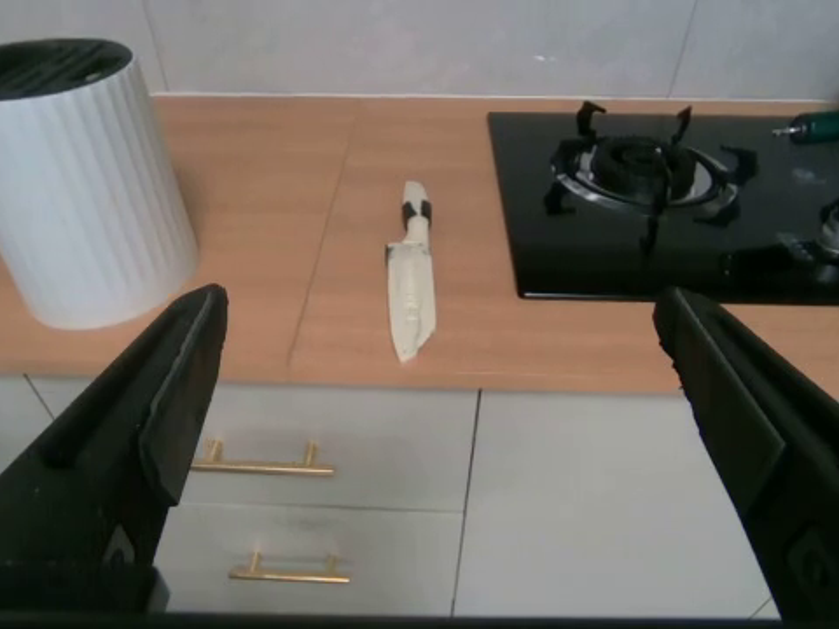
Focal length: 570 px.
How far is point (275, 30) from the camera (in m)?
0.855
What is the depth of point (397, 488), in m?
0.620
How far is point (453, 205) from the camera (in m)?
0.652
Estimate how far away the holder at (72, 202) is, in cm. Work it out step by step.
Physical size ≈ 23.4 cm
Edge pixels: (15, 42), (116, 323)
Apparent size = √((116 - 15)² + (323 - 42)²) = 299 px
Distance = focal length × physical size / apparent size = 570 × 23.4 / 299 = 44.6 cm
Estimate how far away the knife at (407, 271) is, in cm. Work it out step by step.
Physical size ≈ 4.3 cm
Edge pixels: (387, 272), (432, 270)
Apparent size = √((432 - 387)² + (272 - 270)²) = 45 px
Distance = focal length × physical size / apparent size = 570 × 4.3 / 45 = 54.5 cm
